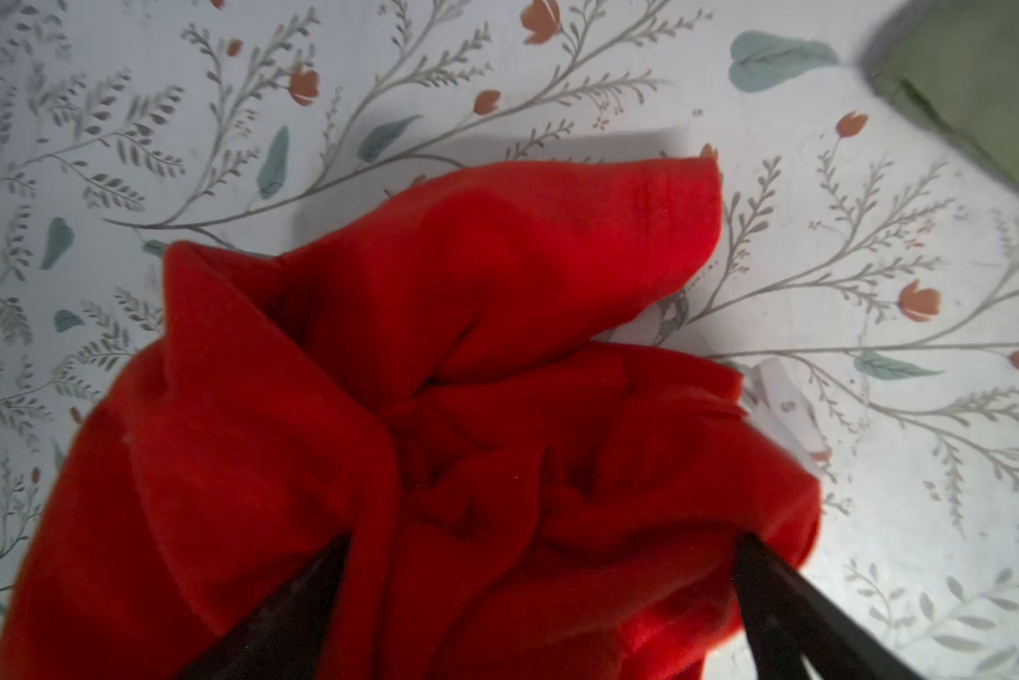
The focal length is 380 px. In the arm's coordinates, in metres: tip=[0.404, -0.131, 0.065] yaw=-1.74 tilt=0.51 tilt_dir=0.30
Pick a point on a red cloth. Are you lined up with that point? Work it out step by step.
Red cloth: pixel (375, 386)
Spot straight below the gripper: (573, 481)
Gap right in the picture: about -0.047 m
Gap up in the picture: about 0.040 m
Picture right, in the arm's axes = (cos(yaw), sin(yaw)) = (cos(-1.74), sin(-1.74)) = (-0.168, -0.986)
Picture up, in the arm's axes = (-sin(yaw), cos(yaw)) = (0.986, -0.168)
Move = gap right * picture right + gap up * picture up = -0.047 * (-0.168, -0.986) + 0.040 * (0.986, -0.168) = (0.047, 0.040) m
Goal = tip + move = (0.404, -0.131) + (0.047, 0.040) = (0.451, -0.091) m
Length of the move = sqrt(0.047^2 + 0.040^2) = 0.062 m
Lined up (within 0.02 m)? 0.062 >= 0.02, so no
